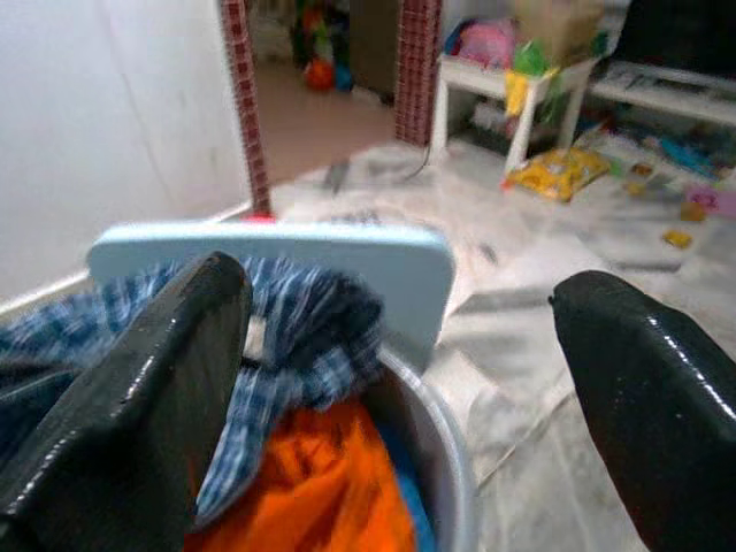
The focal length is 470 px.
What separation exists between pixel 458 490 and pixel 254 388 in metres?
0.15

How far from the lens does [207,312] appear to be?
7.6 centimetres

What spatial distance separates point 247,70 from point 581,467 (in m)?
1.27

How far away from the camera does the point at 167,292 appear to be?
0.259 ft

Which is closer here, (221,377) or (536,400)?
(221,377)

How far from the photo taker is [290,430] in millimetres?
308

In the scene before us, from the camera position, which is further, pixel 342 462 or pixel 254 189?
pixel 254 189

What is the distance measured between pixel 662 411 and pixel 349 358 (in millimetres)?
287

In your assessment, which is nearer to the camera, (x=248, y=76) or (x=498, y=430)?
(x=498, y=430)

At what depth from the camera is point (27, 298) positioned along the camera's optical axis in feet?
3.87

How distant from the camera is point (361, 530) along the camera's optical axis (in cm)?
29.5

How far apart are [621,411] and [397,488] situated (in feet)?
1.07

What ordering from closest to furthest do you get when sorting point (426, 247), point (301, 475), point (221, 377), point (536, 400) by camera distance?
1. point (221, 377)
2. point (301, 475)
3. point (426, 247)
4. point (536, 400)

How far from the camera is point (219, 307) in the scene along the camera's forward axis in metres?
0.08

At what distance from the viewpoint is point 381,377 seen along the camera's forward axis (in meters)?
0.40

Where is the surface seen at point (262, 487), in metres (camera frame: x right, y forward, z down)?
(-0.057, 0.255, 0.117)

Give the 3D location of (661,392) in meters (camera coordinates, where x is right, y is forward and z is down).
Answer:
(0.043, 0.067, 0.017)

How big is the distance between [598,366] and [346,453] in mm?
269

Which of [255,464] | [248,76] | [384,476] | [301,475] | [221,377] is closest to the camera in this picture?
[221,377]

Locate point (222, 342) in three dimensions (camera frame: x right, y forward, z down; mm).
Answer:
(-26, 83, 12)

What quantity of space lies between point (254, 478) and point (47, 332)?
0.16m

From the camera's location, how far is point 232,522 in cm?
23.5

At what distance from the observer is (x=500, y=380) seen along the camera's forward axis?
1.09 meters
